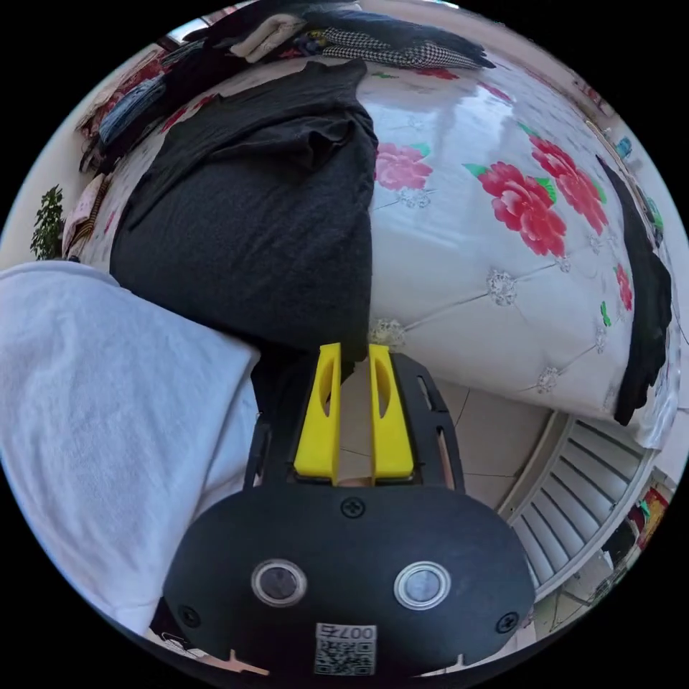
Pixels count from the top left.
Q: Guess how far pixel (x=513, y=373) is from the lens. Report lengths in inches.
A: 6.8in
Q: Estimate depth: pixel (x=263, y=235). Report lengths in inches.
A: 7.4in
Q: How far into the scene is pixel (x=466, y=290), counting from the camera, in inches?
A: 6.6in
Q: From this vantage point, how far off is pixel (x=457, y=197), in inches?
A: 6.4in
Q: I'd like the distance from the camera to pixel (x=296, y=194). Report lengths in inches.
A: 7.0in
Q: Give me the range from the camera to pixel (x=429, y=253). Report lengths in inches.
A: 6.7in
